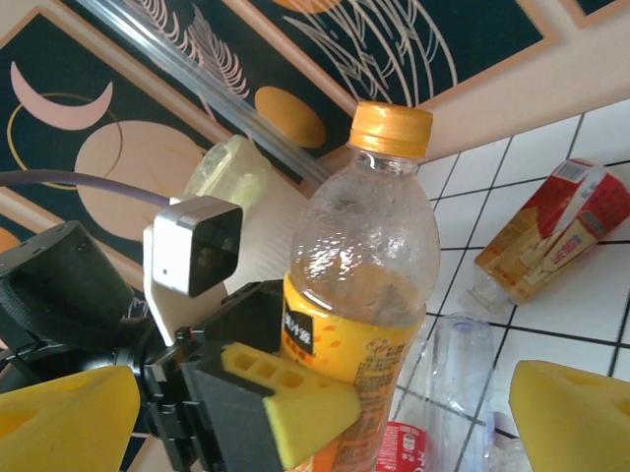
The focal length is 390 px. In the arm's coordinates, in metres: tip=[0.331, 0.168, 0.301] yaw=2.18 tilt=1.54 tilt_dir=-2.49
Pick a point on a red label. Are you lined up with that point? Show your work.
Red label: at (401, 454)
Going straight down, the gripper lands: below the picture
Error right in the picture: about -0.151 m
Error up in the picture: about 0.148 m
Picture right, in the arm's axes = (cos(yaw), sin(yaw)) = (cos(2.18), sin(2.18)) = (-0.572, 0.820)
Picture up, in the arm's axes = (-sin(yaw), cos(yaw)) = (-0.820, -0.572)
Move = error right * picture right + error up * picture up = -0.151 * (-0.572, 0.820) + 0.148 * (-0.820, -0.572) = (-0.035, -0.208) m
Goal = tip + move = (0.331, 0.168) + (-0.035, -0.208) = (0.296, -0.040) m
Length of the move = sqrt((-0.035)^2 + (-0.208)^2) = 0.211 m
Lined up (within 0.02 m)? 0.211 >= 0.02, so no
